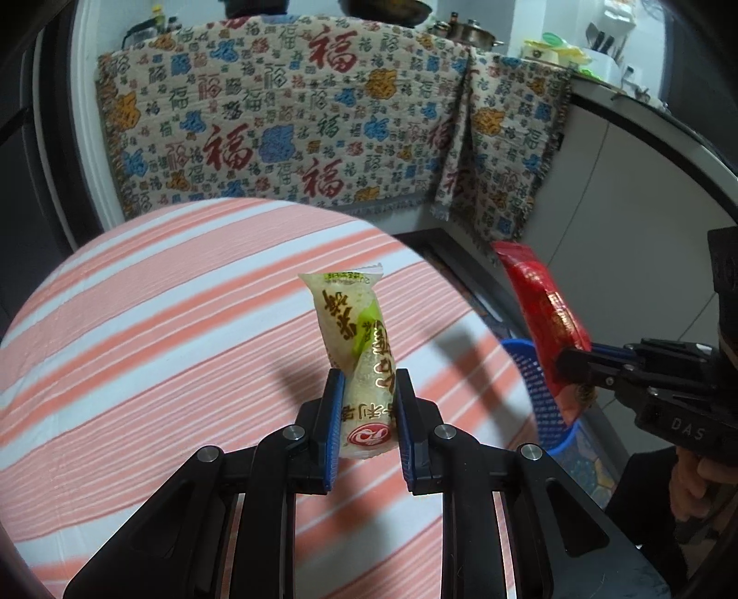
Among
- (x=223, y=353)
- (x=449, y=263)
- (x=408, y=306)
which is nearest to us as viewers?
(x=223, y=353)

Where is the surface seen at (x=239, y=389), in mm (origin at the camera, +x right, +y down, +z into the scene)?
(-98, 62, 198)

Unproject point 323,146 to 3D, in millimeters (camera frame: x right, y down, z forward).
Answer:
(-110, -406, 630)

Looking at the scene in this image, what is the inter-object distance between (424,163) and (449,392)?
770 mm

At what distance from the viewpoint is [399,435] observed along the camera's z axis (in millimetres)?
95

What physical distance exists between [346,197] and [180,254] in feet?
1.863

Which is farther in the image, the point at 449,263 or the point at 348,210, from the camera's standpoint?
the point at 449,263

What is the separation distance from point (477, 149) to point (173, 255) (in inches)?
30.20

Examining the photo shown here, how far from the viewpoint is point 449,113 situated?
672 mm

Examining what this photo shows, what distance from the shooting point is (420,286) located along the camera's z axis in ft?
0.963

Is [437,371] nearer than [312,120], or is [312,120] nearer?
[437,371]

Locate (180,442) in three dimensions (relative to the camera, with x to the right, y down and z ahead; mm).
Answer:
(-137, 98, 159)

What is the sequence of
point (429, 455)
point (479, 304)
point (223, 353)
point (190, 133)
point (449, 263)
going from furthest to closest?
point (449, 263)
point (479, 304)
point (190, 133)
point (223, 353)
point (429, 455)

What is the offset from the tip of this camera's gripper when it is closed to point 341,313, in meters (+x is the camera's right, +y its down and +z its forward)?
(-0.011, -0.033, -0.011)

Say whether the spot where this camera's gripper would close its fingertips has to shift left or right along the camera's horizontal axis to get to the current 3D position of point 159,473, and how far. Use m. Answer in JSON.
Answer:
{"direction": "left", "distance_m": 0.148}

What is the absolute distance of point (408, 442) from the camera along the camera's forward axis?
0.077 m

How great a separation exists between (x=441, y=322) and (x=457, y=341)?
2.5cm

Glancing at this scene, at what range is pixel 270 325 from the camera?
9.55 inches

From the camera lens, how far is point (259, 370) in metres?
0.212

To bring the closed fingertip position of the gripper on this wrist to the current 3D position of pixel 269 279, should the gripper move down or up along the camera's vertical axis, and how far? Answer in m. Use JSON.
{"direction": "up", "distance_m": 0.064}

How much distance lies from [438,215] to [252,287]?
0.740 meters

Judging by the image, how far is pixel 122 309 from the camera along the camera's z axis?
0.746ft

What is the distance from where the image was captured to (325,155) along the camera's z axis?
2.139 feet

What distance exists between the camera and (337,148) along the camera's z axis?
0.649 metres

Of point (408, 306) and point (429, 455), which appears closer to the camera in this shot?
point (429, 455)

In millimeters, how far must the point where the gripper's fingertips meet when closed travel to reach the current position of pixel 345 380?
21

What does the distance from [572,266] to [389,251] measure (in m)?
0.560
